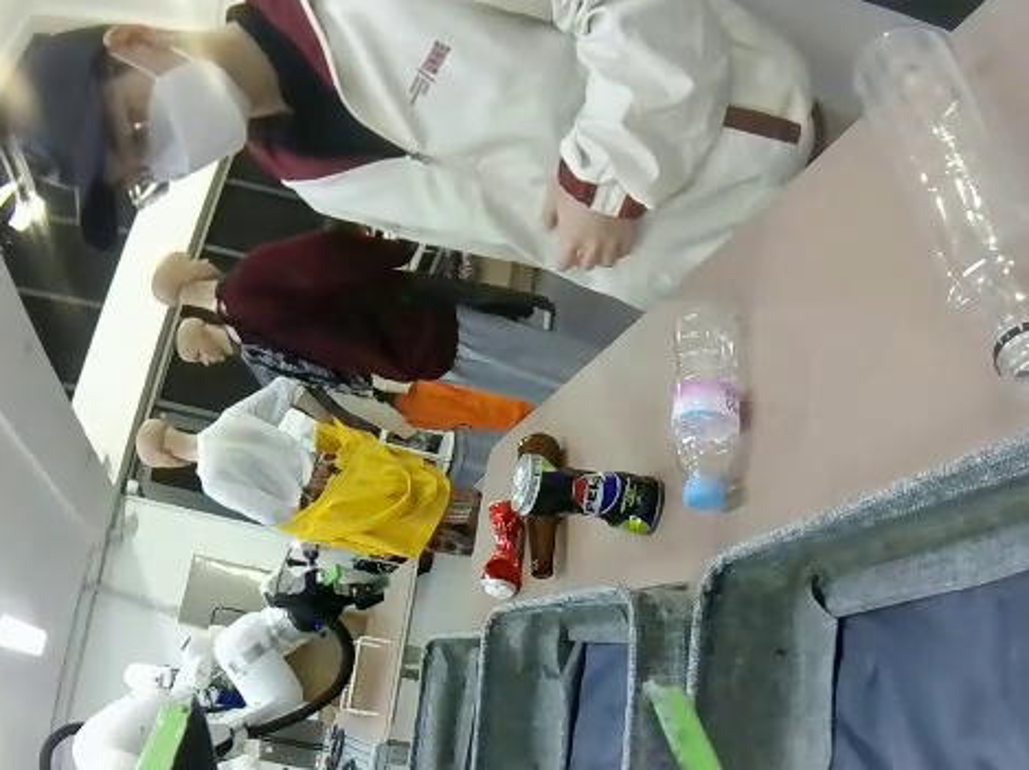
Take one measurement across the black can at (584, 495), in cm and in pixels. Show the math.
Real size ≈ 13.9 cm
Edge pixels: (513, 482), (662, 511)
Size in the image = √((662 - 513)² + (511 - 482)²) = 152 px
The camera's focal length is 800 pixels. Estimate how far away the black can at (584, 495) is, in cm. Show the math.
Distance from the camera = focal length · real size / size in the image = 800 · 13.9 / 152 = 73.2 cm
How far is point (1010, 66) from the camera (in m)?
0.310
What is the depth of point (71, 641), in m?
4.993
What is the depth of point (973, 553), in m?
0.326
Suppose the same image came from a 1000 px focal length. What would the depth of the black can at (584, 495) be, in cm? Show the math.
Distance from the camera = focal length · real size / size in the image = 1000 · 13.9 / 152 = 91.4 cm
